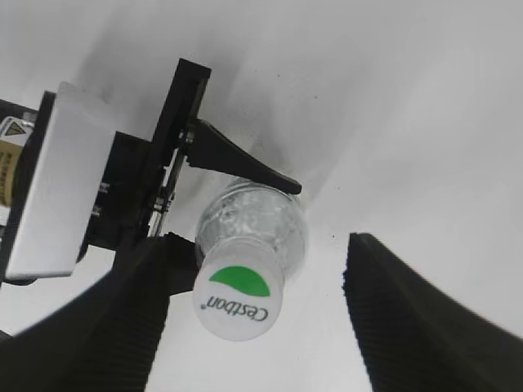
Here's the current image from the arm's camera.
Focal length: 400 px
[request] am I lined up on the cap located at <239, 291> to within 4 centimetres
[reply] Yes
